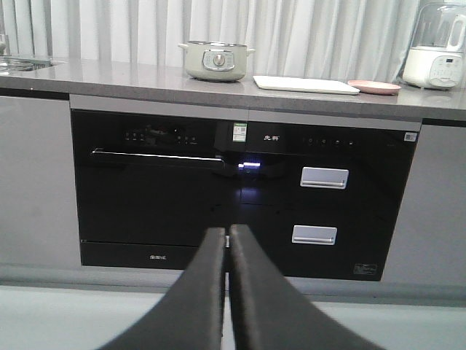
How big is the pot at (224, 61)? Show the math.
Physical size ≈ 23.4 cm
Endpoints: (185, 60), (246, 62)
Size in the image = sqrt((246 - 185)^2 + (62 - 60)^2) = 61 px
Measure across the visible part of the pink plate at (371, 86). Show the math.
Physical size ≈ 18.6 cm
Endpoints: (348, 84), (398, 90)
Size in the image = sqrt((398 - 348)^2 + (90 - 84)^2) = 50 px
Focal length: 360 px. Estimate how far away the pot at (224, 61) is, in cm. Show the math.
Depth = focal length * physical size / size in the image = 360 * 23.4 / 61 = 138.1 cm
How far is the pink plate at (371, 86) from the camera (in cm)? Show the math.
Depth = focal length * physical size / size in the image = 360 * 18.6 / 50 = 133.9 cm
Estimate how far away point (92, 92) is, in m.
1.157
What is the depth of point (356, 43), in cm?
170.4
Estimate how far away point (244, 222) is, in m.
1.345
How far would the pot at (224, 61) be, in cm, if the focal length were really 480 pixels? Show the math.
Depth = focal length * physical size / size in the image = 480 * 23.4 / 61 = 184.1 cm
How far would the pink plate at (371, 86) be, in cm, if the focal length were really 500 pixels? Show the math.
Depth = focal length * physical size / size in the image = 500 * 18.6 / 50 = 186.0 cm
